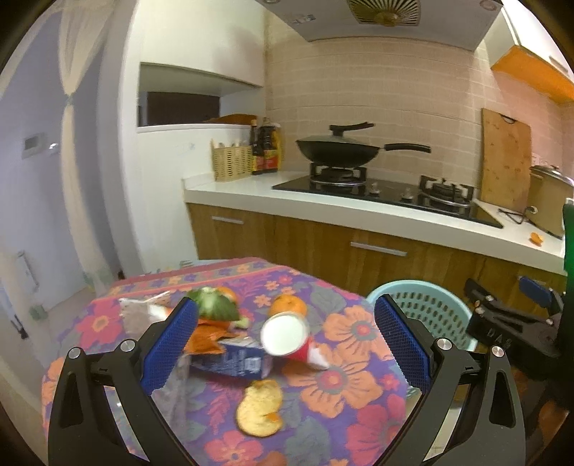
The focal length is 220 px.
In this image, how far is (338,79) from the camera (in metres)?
0.862

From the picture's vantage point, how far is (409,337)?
7.2 cm

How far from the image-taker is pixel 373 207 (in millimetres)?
502

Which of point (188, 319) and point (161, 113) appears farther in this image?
point (161, 113)

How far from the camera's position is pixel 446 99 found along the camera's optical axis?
65.3 centimetres

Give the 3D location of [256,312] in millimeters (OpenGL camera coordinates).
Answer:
(-49, -121, -341)

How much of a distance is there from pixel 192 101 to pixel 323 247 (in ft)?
3.666

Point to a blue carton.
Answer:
(233, 362)

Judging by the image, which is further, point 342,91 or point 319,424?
point 342,91

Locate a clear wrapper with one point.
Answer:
[140,312]

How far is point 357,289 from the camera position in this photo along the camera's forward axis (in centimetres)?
58.9

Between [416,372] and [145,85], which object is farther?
[145,85]

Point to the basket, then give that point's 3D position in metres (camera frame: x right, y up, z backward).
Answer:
[423, 305], at (0.352, -0.175, -0.470)

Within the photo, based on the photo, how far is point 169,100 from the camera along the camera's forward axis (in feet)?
4.488

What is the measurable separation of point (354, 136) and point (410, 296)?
2.580 ft

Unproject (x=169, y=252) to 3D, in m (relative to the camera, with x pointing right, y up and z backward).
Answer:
(-0.446, -0.057, -0.751)

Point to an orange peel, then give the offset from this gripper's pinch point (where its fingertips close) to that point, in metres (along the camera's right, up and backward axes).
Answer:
(260, 409), offset (-0.029, -0.153, -0.056)

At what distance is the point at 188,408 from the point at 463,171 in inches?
47.06

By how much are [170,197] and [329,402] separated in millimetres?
777

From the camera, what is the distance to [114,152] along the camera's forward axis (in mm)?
509

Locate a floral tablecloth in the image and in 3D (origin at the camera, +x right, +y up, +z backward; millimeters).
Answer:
(344,391), at (68, -180, -206)

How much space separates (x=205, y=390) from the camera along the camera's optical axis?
0.679 feet
